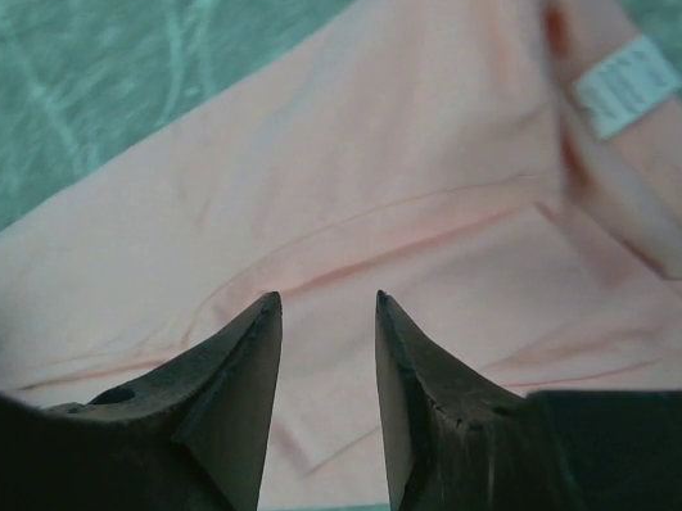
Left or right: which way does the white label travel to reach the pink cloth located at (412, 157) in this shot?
left
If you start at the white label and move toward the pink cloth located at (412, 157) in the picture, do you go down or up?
down
